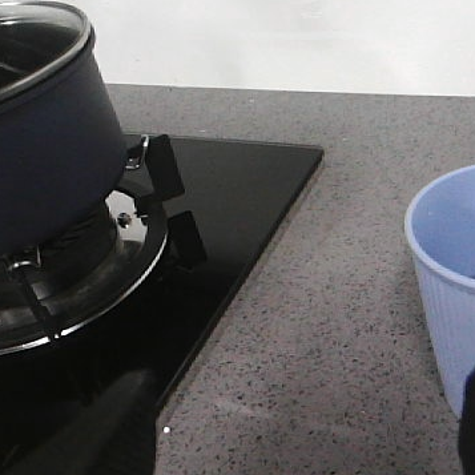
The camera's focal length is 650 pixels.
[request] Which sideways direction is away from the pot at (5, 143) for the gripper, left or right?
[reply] right
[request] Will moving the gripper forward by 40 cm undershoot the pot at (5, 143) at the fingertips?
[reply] No
